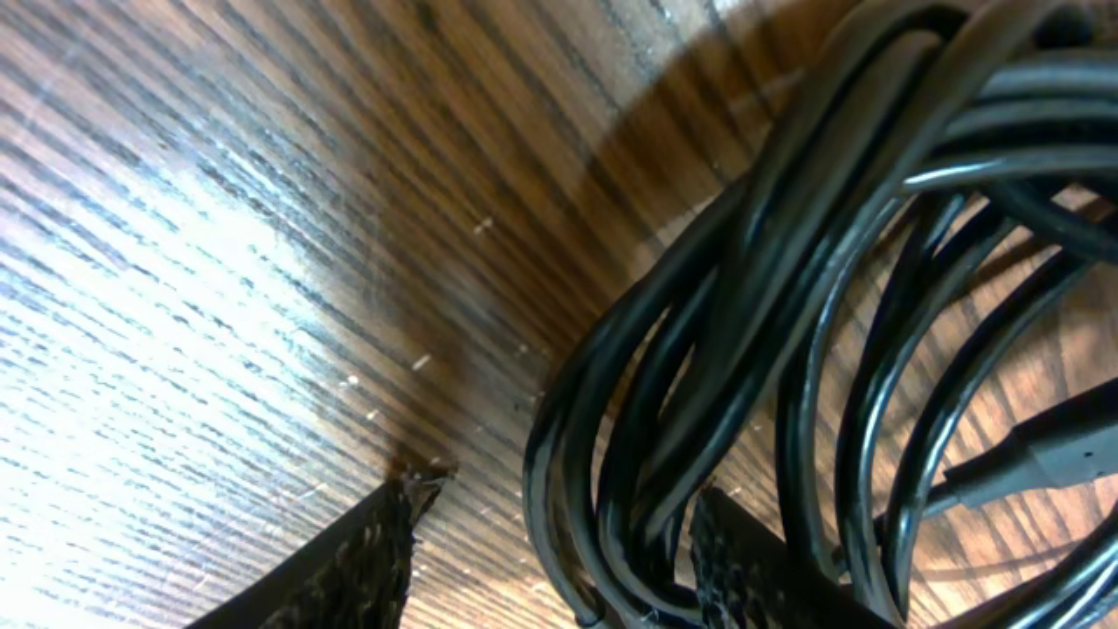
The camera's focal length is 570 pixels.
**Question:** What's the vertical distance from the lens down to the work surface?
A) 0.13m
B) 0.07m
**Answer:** B)

